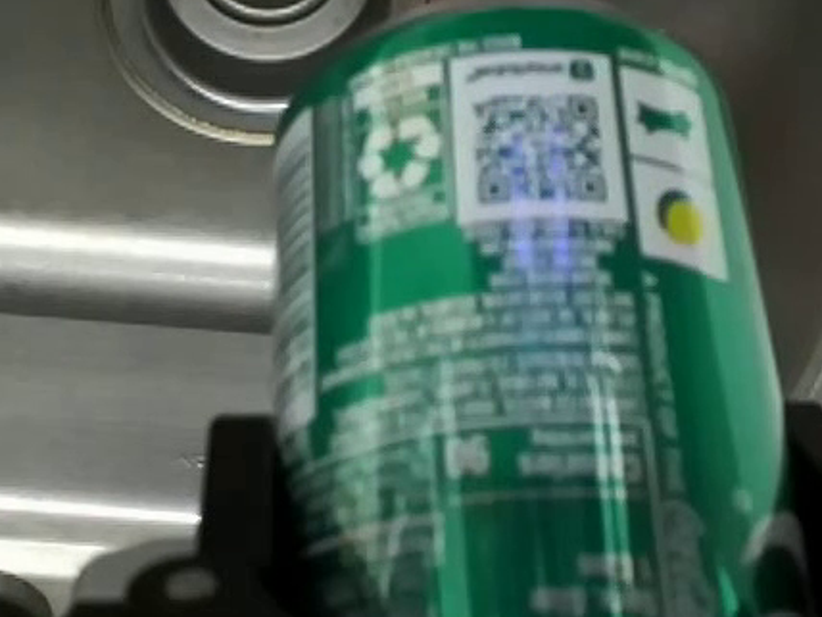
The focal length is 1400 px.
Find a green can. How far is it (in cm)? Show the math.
Pixel: (531, 402)
Opposite edges: (281, 450), (775, 373)
Span in the image = sqrt((775 - 281)^2 + (450 - 373)^2) = 500 px
Actual span: about 5.2 cm
Distance from the camera = focal length * actual span / span in the image = 1400 * 5.2 / 500 = 14.6 cm
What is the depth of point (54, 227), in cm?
54.5
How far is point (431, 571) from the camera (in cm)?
13.3
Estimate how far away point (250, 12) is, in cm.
54.1
